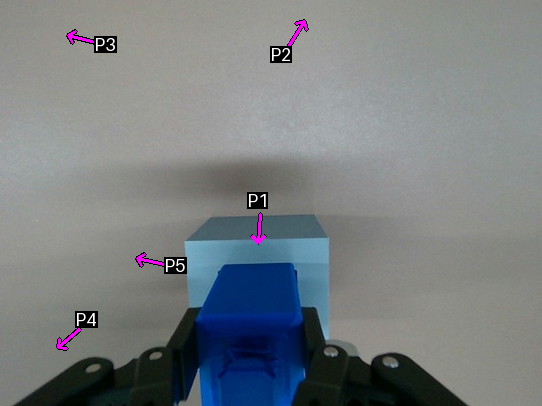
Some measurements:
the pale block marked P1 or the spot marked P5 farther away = The spot marked P5
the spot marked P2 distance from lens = 253 mm
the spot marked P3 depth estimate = 257 mm
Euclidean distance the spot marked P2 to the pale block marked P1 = 178 mm
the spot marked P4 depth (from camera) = 294 mm
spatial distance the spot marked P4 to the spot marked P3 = 269 mm
